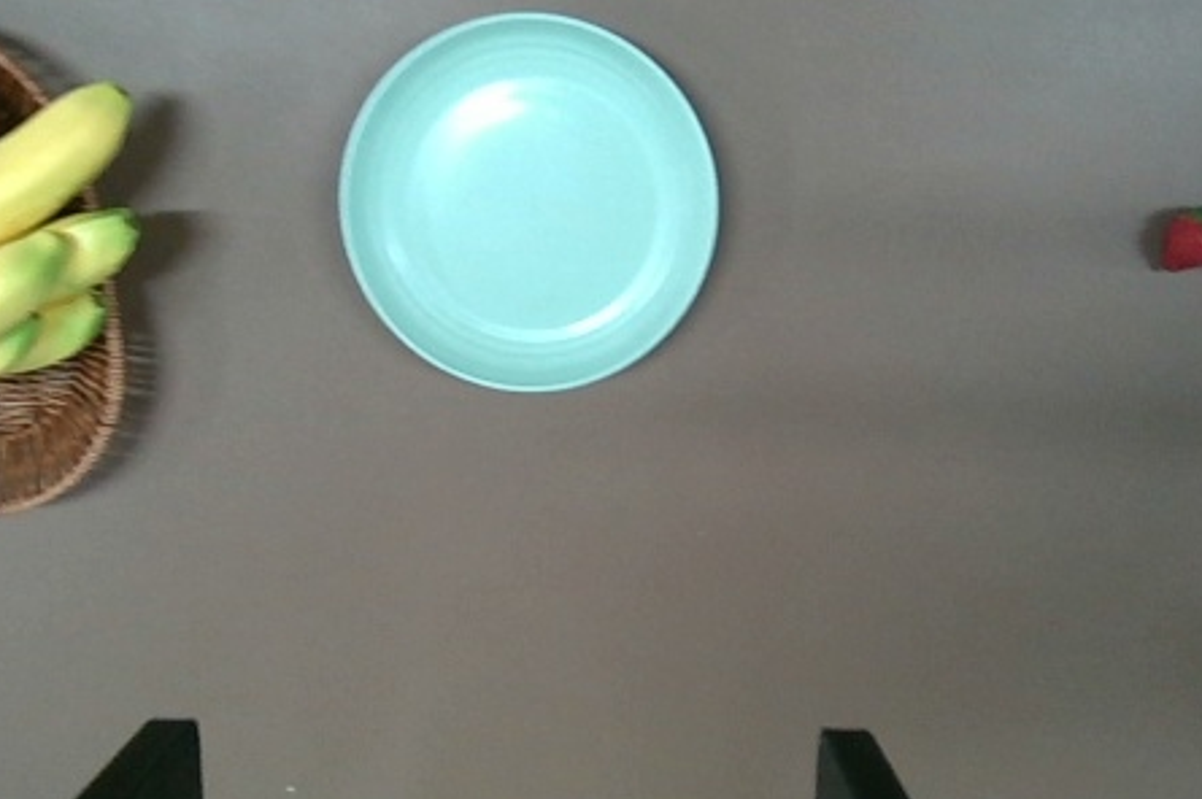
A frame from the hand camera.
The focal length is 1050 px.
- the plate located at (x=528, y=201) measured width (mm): 201
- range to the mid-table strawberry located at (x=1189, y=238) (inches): 21.3
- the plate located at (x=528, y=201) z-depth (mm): 572
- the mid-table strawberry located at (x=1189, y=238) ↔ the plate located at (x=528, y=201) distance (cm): 34.7
